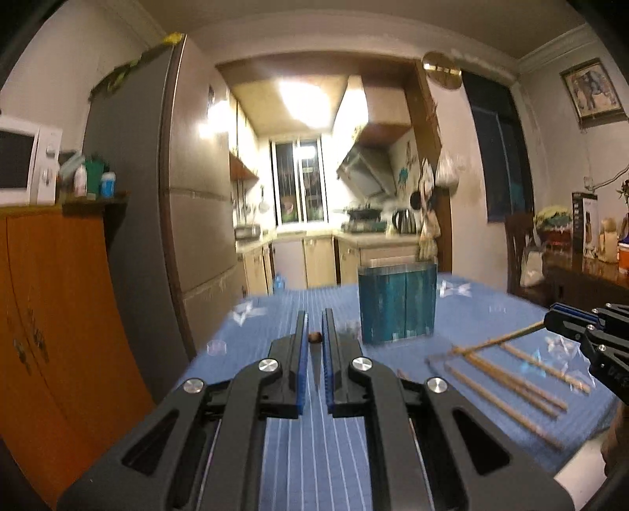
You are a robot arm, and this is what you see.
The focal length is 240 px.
The spot at column 291, row 345 and the spot at column 384, row 262: which one is nearer to the camera?
Answer:
the spot at column 291, row 345
Estimate depth: the spot at column 347, row 153. (in metres)
Answer:
2.38 m
Find the distance between the spot at column 420, row 245 and the spot at column 291, row 345. (in metres)
Answer:
1.66 m
Which is nearer to us in this shot, the spot at column 268, row 144 or the spot at column 298, row 91?
Answer:
the spot at column 298, row 91
Is distance camera to the spot at column 420, row 245 smaller than 1 m?
Answer:
no
depth from camera for the spot at column 123, row 177
(in metres)
Answer:
0.64 m
Using depth, how far is the spot at column 123, row 177 from the spot at column 347, row 153, in metres?
Answer:
2.20 m
